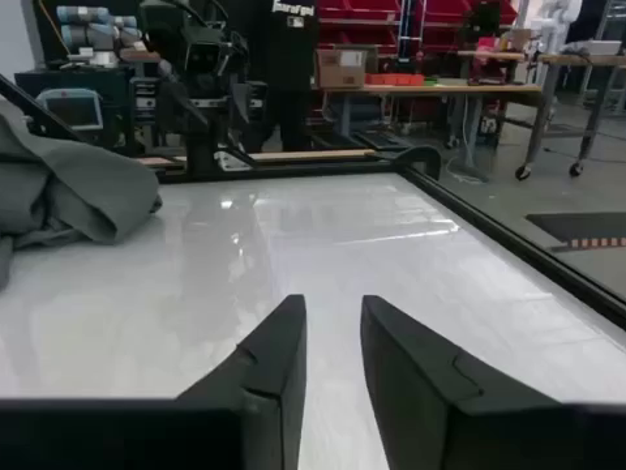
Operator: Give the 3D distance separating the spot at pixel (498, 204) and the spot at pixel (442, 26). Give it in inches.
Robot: They're about 102.4in apart.
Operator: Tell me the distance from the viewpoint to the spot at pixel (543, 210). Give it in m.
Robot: The camera is 3.026m from the spot at pixel (543, 210).
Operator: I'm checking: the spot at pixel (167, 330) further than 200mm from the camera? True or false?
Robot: true
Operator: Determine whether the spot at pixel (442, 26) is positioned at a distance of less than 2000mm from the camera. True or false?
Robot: false
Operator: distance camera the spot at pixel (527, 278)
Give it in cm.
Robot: Its depth is about 47.1cm.
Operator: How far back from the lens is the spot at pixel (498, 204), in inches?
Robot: Depth: 122.6in.
